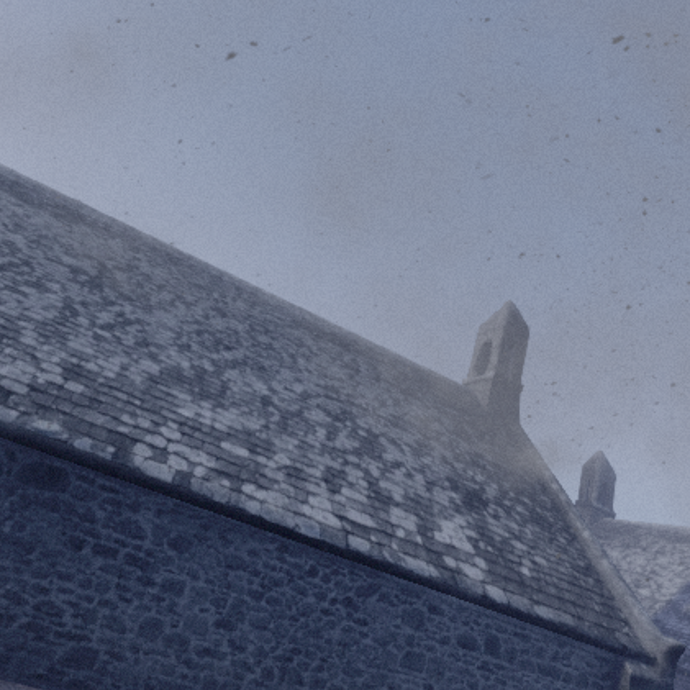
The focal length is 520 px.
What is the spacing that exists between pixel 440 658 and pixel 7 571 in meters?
7.15

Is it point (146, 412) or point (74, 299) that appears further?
point (74, 299)

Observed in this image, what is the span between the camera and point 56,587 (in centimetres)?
791

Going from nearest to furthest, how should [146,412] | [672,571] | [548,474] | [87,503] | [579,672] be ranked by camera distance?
[87,503] < [146,412] < [579,672] < [548,474] < [672,571]

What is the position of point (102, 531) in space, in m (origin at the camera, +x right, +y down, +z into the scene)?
(-3.60, 2.74, 8.24)

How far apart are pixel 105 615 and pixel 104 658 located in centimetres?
53

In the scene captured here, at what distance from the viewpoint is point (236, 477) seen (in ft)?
31.0

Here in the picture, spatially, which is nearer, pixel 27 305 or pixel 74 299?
pixel 27 305

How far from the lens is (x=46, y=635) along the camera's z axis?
778 cm

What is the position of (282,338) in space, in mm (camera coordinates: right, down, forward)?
(-1725, -228, 14783)

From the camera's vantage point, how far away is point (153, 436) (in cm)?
918

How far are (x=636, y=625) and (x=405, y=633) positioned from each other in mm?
5874

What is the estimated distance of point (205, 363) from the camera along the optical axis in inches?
462

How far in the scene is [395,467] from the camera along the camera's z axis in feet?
40.4

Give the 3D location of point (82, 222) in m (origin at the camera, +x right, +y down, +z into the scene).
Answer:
(-7.37, -3.50, 14.67)

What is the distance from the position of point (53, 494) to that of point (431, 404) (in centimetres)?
1071

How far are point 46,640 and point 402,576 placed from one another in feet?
18.0

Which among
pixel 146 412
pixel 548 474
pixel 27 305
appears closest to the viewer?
pixel 146 412

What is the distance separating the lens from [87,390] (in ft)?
30.3

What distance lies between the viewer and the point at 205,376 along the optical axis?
11.4m

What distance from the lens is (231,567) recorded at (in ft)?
29.0

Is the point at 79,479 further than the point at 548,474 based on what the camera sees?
No

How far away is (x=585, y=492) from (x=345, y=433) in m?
26.9
